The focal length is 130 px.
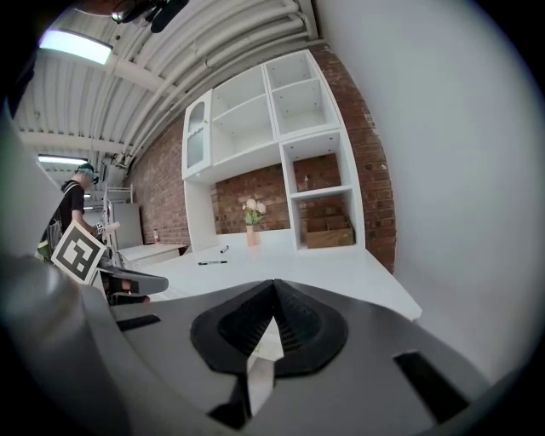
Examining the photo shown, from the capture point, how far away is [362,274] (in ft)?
0.912

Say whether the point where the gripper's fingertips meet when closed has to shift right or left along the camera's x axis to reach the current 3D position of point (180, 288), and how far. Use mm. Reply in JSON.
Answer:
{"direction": "left", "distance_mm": 286}

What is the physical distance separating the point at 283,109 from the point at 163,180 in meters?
1.758

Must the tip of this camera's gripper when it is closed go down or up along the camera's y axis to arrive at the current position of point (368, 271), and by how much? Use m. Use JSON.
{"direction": "down", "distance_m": 0.094}

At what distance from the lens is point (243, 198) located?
97.9 cm

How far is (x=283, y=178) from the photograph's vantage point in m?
0.857

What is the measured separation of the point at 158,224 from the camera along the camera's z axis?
154.2 cm

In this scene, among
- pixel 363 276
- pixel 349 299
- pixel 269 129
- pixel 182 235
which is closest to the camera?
pixel 349 299

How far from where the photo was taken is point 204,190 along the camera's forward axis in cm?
94.3

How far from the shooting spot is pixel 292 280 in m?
0.326

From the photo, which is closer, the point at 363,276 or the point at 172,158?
the point at 363,276

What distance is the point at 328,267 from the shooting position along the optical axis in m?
0.360

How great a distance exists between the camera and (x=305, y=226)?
2.683 ft

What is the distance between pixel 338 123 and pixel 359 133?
1.278 ft

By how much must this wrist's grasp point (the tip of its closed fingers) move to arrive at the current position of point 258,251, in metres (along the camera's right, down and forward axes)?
(-0.072, 0.132, 0.556)

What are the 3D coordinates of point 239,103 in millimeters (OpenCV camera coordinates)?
(-274, -920, 827)

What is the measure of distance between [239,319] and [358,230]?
525 millimetres

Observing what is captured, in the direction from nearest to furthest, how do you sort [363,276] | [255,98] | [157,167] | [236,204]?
[363,276], [255,98], [236,204], [157,167]

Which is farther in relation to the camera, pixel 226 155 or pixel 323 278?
pixel 226 155

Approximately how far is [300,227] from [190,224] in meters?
0.719

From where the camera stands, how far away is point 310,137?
492mm

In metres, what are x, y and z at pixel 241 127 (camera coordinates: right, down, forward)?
(-0.226, -0.632, 0.788)

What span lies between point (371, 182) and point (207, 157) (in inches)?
39.46

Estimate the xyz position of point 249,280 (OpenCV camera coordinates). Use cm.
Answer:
(-7.0, 19.1, 35.7)

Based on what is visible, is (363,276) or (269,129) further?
(269,129)

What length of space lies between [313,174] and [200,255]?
863 mm

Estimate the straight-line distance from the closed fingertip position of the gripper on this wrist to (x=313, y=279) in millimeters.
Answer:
261
